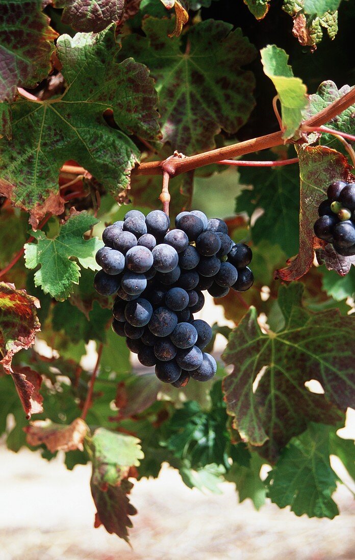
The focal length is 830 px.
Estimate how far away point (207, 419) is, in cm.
75.6
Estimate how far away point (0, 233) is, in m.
0.789
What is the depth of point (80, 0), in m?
0.546
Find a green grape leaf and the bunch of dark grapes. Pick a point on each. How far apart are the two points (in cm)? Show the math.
Green grape leaf: at (288, 371), depth ≈ 65.6 cm
Bunch of dark grapes: at (170, 287), depth ≈ 51.1 cm
Gap across the image ≈ 11.4 cm
Depth gap = 65.6 - 51.1 = 14.5 cm
Total distance = sqrt(gap across the image^2 + depth gap^2) = sqrt(11.4^2 + 14.5^2) = 18.4 cm
